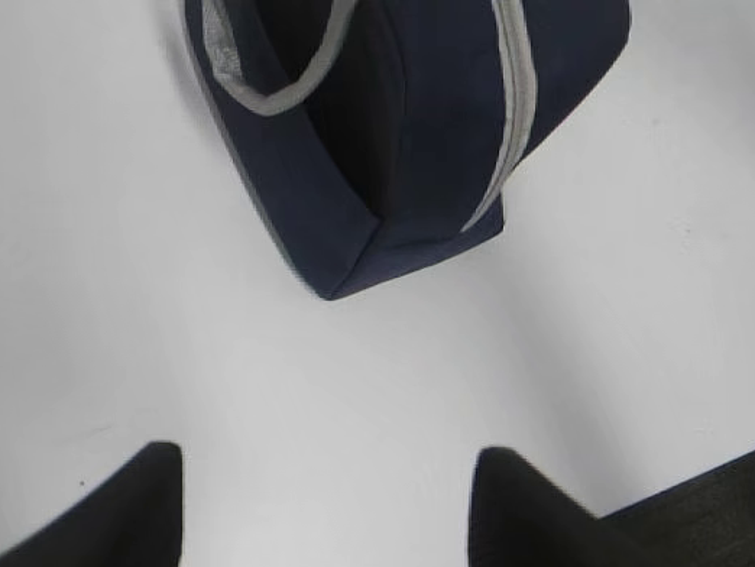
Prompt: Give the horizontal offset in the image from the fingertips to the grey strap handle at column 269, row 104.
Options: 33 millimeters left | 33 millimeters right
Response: 33 millimeters left

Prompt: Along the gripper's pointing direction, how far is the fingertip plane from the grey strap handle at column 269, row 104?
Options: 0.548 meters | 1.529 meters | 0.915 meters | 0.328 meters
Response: 0.328 meters

